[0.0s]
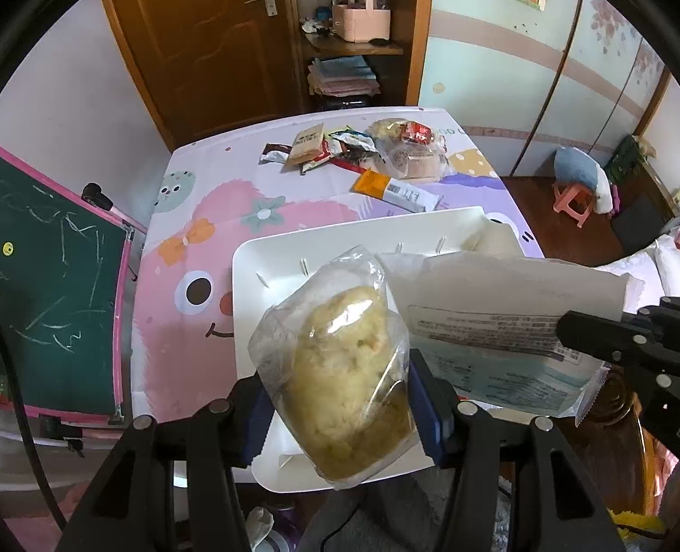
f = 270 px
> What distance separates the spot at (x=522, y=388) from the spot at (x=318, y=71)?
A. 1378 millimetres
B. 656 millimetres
A.
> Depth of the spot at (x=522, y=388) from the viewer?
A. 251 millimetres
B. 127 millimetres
B.
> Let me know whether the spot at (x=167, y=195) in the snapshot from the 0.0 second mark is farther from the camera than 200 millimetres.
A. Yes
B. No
A.
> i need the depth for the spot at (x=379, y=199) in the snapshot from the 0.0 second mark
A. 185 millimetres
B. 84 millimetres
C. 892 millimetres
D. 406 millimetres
D.
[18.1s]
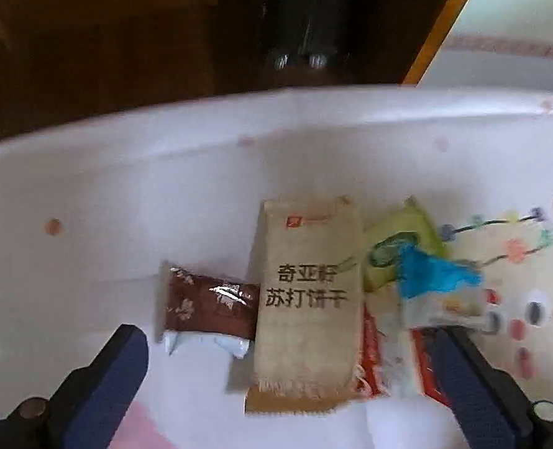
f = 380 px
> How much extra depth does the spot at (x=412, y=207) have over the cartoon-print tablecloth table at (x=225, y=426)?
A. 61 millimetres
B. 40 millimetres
B.
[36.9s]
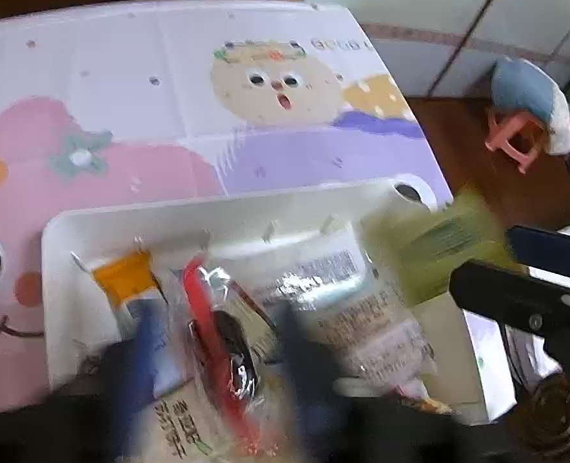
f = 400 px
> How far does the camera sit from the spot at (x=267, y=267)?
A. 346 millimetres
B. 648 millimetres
A.
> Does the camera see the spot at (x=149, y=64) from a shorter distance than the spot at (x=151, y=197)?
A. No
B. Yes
A.
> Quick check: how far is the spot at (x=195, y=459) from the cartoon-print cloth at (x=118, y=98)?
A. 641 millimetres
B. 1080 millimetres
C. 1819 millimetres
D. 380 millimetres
D.
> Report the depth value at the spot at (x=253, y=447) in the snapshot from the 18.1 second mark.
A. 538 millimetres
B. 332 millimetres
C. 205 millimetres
C.
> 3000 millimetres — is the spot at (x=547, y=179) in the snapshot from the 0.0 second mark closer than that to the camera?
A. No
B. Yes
B.
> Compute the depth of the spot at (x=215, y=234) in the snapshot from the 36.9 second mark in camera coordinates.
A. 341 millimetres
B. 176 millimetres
A.
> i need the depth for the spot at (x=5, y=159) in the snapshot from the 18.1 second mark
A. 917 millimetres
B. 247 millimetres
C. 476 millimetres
B.
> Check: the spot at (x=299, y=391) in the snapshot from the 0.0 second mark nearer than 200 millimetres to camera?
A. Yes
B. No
A.
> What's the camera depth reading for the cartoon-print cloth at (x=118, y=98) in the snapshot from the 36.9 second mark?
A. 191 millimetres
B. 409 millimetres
B.
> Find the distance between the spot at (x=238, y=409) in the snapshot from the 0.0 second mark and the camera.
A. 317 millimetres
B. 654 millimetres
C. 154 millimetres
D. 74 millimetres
D.
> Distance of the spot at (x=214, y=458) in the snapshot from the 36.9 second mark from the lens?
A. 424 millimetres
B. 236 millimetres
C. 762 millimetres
B.
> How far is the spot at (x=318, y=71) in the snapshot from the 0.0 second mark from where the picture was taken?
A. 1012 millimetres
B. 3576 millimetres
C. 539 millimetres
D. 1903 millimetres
A.
